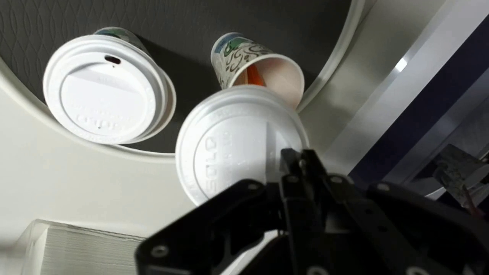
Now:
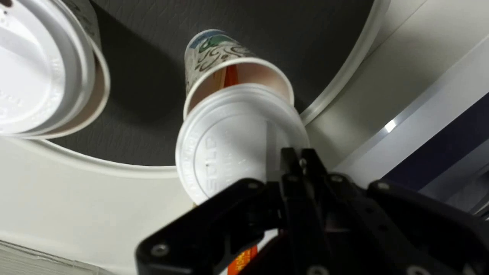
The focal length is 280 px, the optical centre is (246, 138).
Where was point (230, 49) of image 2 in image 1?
[248, 49]
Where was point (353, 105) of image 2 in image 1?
[355, 66]
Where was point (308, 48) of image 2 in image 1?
[307, 28]
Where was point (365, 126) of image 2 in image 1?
[368, 83]
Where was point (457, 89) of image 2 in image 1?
[443, 33]
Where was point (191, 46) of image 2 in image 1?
[215, 51]
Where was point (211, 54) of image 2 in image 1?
[235, 56]
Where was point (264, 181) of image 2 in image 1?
moved
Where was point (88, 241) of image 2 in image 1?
[160, 221]
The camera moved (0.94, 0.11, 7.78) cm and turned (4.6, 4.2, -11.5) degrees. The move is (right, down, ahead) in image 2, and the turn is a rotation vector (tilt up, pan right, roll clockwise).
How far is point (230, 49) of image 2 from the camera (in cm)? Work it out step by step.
In image 1: (248, 49)
Lens distortion: small
Corrected for the turn = (248, 49) rotated by (-4.6, -4.2, 11.5) degrees = (243, 73)
Shift in y = 73 - 49 = 24 px
Pixels from centre = 73 - 138 = -65 px
Depth = (focal length × move down - pixels from centre × move ahead) / shift = (280 × 0.11 - (-65) × 7.78) / 24 = (30.8 - (-505.7)) / 24 = 536.5 / 24 = 22.4 cm
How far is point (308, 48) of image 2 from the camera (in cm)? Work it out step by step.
In image 1: (307, 28)
Lens distortion: small
Corrected for the turn = (307, 28) rotated by (-4.6, -4.2, 11.5) degrees = (302, 66)
Shift in y = 66 - 48 = 18 px
Pixels from centre = 66 - 138 = -72 px
Depth = (focal length × move down - pixels from centre × move ahead) / shift = (280 × 0.11 - (-72) × 7.78) / 18 = (30.8 - (-560.16)) / 18 = 590.96 / 18 = 32.8 cm
